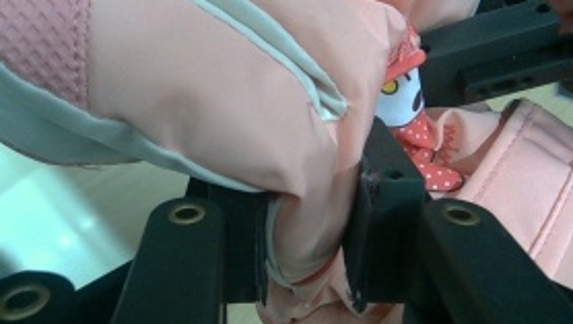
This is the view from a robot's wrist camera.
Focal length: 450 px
In this image, is pixel 229,9 over 5cm away from the camera? yes
Give the depth of pixel 118,9 relative to the camera. 6.3cm
From the camera's point of view, is pixel 277,203 or pixel 176,310 farther away? pixel 277,203
Given pixel 130,85 and pixel 433,1, return the one farther from the camera. pixel 433,1
Quick sanity check: pixel 324,38 more than 17cm out from the camera? no
Pixel 433,1 from pixel 176,310, distance? 8.4cm
